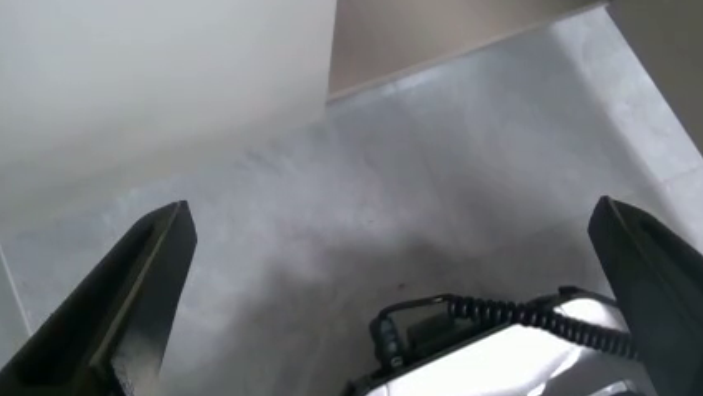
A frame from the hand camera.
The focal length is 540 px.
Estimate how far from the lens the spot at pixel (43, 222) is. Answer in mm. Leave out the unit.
601
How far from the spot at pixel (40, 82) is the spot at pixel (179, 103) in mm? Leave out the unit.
120
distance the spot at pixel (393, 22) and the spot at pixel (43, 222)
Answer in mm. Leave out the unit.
444
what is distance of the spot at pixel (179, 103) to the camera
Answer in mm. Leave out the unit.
411
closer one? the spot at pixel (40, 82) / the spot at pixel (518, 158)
spot at pixel (40, 82)
